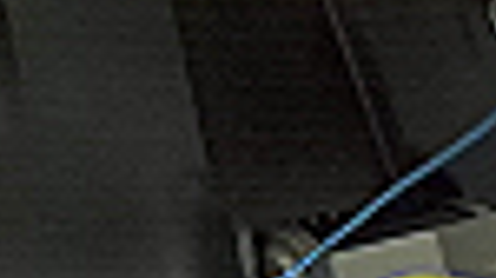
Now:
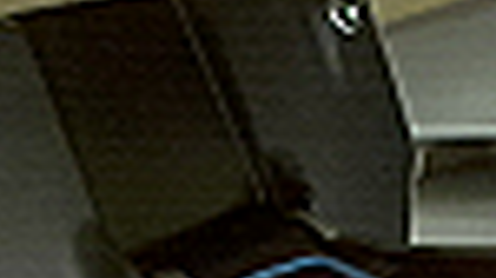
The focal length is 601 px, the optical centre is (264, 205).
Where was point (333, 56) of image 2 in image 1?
[494, 66]
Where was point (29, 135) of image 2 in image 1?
[150, 64]
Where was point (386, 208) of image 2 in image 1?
out of view
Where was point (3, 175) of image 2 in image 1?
[115, 97]
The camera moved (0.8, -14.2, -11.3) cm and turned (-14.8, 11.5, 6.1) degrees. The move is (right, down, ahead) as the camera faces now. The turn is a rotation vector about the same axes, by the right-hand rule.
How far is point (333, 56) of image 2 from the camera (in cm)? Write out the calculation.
Match in image 1: (494, 66)
Lens distortion: small
With the camera's turn undone = (494, 66) rotated by (14.8, -11.5, -6.1) degrees = (355, -119)
Shift in y = -119 - 56 = -175 px
Pixels from centre = -119 - 205 = -324 px
Depth = (focal length * move down - pixels from centre * move ahead) / shift = (601 * (-14.2) - (-324) * (-11.3)) / (-175) = (-8534.2 - 3661.2) / (-175) = -12195.4 / (-175) = 69.7 cm
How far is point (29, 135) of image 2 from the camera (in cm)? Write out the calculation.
Match in image 1: (150, 64)
Lens distortion: small
With the camera's turn undone = (150, 64) rotated by (14.8, -11.5, -6.1) degrees = (-28, -108)
Shift in y = -108 - 135 = -243 px
Pixels from centre = -108 - 205 = -313 px
Depth = (focal length * move down - pixels from centre * move ahead) / shift = (601 * (-14.2) - (-313) * (-11.3)) / (-243) = (-8534.2 - 3536.9) / (-243) = -12071.1 / (-243) = 49.7 cm
